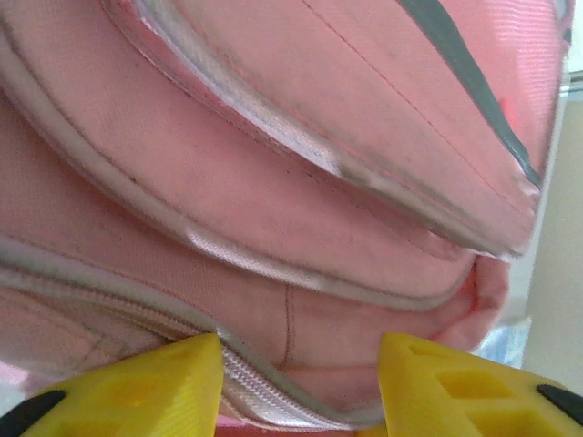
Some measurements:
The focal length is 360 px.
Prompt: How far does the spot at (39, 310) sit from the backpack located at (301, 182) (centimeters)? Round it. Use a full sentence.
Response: The 3D distance between the backpack located at (301, 182) and the spot at (39, 310) comes to 7 centimetres.

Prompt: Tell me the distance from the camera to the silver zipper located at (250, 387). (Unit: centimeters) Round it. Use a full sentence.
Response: The distance between the lens and the silver zipper located at (250, 387) is 9 centimetres.

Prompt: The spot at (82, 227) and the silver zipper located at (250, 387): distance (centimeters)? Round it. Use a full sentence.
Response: The actual distance between the spot at (82, 227) and the silver zipper located at (250, 387) is close to 6 centimetres.

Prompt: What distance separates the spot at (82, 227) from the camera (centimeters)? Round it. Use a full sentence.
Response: Seen from the camera, the spot at (82, 227) lies at a depth of 7 centimetres.

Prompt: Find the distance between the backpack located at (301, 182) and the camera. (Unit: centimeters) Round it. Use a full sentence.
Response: The range from the camera to the backpack located at (301, 182) is 11 centimetres.

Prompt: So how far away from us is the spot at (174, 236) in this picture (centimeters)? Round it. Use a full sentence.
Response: The distance from the camera to the spot at (174, 236) is 8 centimetres.

